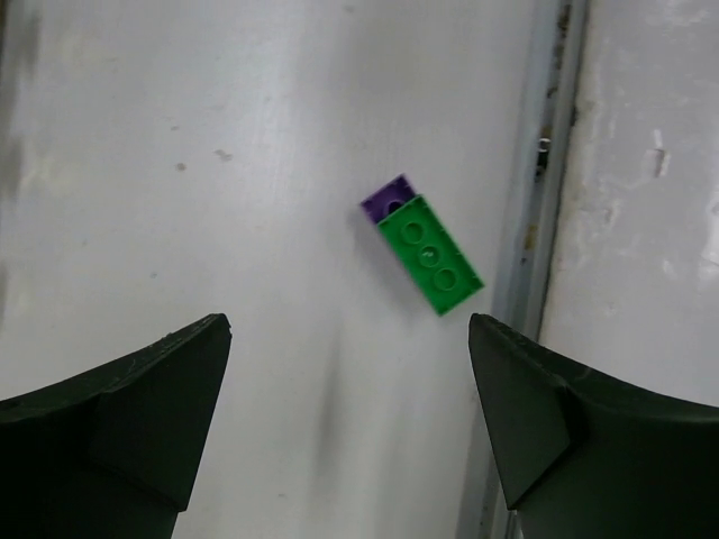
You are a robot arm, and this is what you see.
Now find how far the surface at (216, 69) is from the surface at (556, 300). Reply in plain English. The surface at (556, 300) and the surface at (216, 69) are 258 mm apart.
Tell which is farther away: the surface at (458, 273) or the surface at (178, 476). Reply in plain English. Seen from the camera, of the surface at (458, 273) and the surface at (178, 476) the further one is the surface at (458, 273).
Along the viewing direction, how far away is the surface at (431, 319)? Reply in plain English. The range from the camera to the surface at (431, 319) is 279 mm.
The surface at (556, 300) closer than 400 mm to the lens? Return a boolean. true
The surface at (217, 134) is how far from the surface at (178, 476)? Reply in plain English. Straight-line distance, the surface at (178, 476) to the surface at (217, 134): 220 mm.
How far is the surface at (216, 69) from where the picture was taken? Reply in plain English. The surface at (216, 69) has a depth from the camera of 273 mm.
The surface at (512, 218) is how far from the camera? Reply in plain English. The surface at (512, 218) lies at roughly 278 mm from the camera.
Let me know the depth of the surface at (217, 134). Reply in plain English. The camera sees the surface at (217, 134) at a depth of 274 mm.
